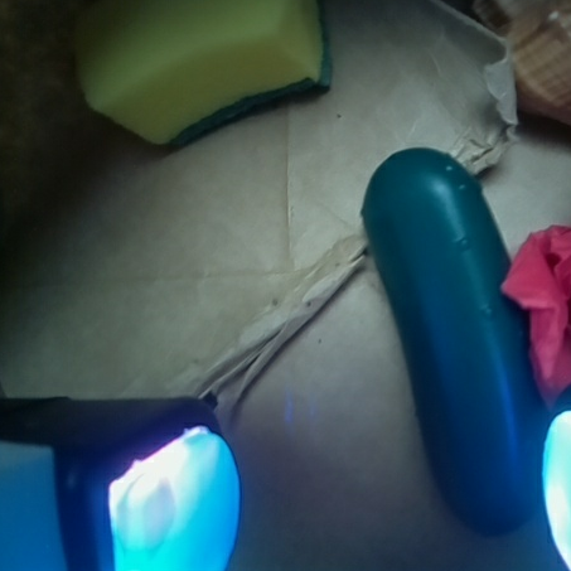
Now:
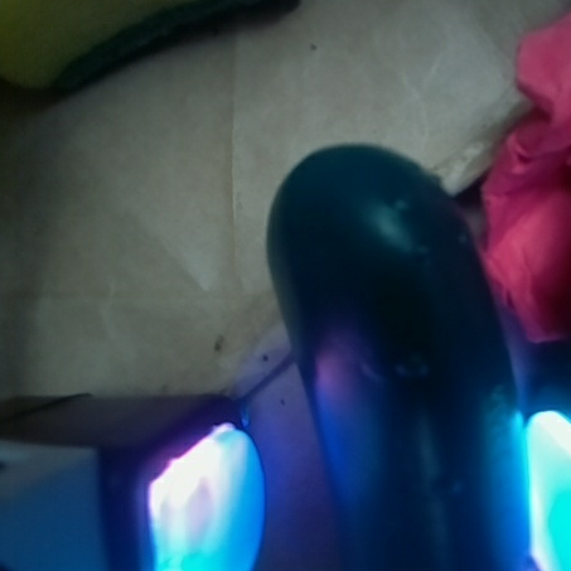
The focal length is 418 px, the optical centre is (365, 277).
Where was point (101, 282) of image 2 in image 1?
[199, 267]
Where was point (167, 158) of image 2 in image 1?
[245, 187]
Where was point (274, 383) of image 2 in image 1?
[313, 330]
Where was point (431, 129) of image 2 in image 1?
hidden
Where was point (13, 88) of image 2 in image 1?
[137, 143]
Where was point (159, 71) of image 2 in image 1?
[240, 133]
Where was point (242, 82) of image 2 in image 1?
[294, 139]
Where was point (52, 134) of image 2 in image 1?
[167, 173]
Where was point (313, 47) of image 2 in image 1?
[338, 117]
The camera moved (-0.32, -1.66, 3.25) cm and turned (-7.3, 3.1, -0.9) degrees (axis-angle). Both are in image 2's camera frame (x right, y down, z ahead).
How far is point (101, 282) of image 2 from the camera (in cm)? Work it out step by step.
Same point in image 1: (199, 267)
Lens distortion: too large to triangulate
Depth ≈ 6.5 cm
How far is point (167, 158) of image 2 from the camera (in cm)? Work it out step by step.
Same point in image 1: (245, 187)
Lens distortion: small
Corrected for the turn = (245, 187) rotated by (7.3, -3.1, 0.9) degrees = (217, 125)
Disparity in x = 217 − 167 = 50 px
Pixels from centre = 217 − 365 = -148 px
Depth = (focal length × move right − pixels from centre × move ahead) / disparity = (418 × (-0.32) − (-148) × 3.25) / 50 = (-133.76 − (-481)) / 50 = 347.24 / 50 = 6.9 cm
